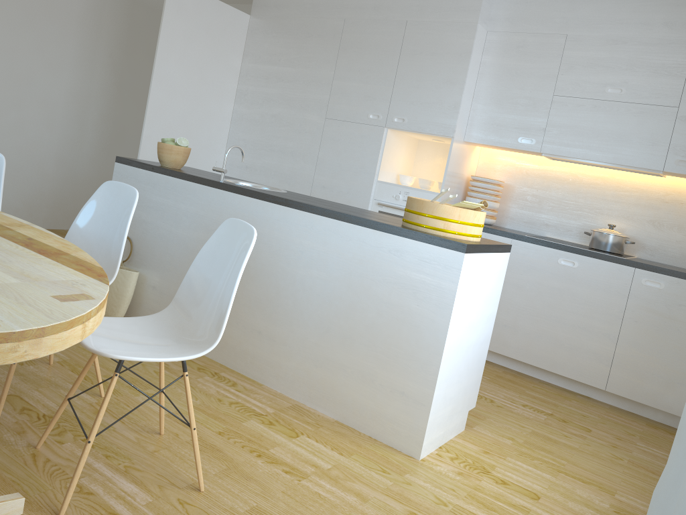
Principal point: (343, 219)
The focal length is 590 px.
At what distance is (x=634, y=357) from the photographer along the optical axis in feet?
12.2

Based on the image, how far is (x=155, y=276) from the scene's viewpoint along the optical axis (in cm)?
351

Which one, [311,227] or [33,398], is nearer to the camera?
[33,398]

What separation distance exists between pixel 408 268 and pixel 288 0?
11.9 ft

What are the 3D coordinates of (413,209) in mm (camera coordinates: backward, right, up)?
(-2710, 323, 48)

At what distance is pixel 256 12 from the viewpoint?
219 inches

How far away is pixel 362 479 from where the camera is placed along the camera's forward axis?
2.28m

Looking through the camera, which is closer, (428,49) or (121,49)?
(428,49)

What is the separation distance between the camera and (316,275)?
2867mm

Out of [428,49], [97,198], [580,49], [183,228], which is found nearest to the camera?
[97,198]

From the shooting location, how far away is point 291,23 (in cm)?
534

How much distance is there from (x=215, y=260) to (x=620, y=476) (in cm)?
215

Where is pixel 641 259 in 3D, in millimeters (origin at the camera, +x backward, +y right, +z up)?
(-4162, 2095, -274)

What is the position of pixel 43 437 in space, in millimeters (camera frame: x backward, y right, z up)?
(-2041, -1032, -748)

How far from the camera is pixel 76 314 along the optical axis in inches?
50.8

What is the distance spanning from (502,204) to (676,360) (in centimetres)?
172

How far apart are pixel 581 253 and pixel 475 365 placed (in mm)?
1465

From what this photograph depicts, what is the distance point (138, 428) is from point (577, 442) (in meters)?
2.20

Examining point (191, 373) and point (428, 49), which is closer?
point (191, 373)

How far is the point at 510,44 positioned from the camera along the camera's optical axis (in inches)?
174

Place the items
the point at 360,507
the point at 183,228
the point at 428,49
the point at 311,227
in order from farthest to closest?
the point at 428,49
the point at 183,228
the point at 311,227
the point at 360,507

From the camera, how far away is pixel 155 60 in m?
4.87

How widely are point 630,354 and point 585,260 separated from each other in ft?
2.09
